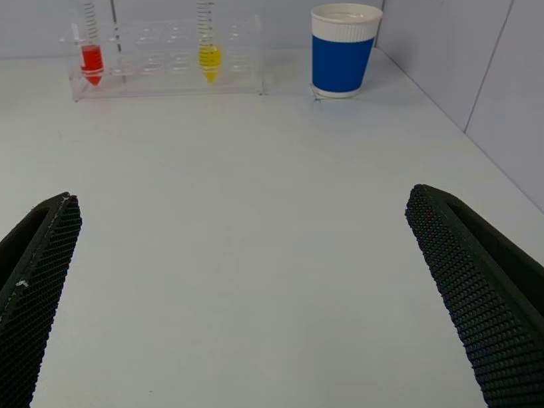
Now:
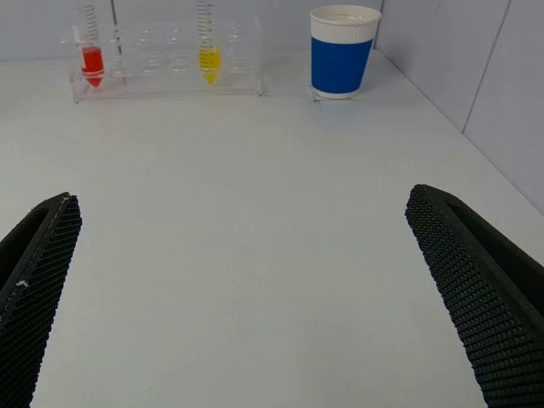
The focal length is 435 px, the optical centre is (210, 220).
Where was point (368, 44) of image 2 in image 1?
[369, 43]
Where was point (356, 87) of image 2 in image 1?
[357, 86]
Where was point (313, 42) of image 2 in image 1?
[314, 40]
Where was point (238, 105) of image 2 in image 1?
[238, 104]
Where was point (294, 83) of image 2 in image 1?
[295, 82]
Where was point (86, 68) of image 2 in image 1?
[85, 67]
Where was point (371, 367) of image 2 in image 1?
[373, 368]
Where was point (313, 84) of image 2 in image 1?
[314, 83]
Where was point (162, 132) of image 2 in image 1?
[161, 131]
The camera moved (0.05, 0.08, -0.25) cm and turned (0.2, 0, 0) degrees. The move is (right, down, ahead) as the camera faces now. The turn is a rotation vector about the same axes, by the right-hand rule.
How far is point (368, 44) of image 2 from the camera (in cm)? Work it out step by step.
Match in image 1: (369, 43)
Lens distortion: small
With the camera's turn undone = (369, 43) rotated by (-0.2, 0, 0) degrees = (369, 45)
Shift in x = 369 − 368 = 1 px, too small to triangulate
Estimated depth ≈ 48.0 cm
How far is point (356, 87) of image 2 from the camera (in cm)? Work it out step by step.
Match in image 1: (357, 86)
Lens distortion: small
With the camera's turn undone = (357, 86) rotated by (-0.2, 0, 0) degrees = (357, 88)
Shift in x = 357 − 356 = 1 px, too small to triangulate
Estimated depth ≈ 51.9 cm
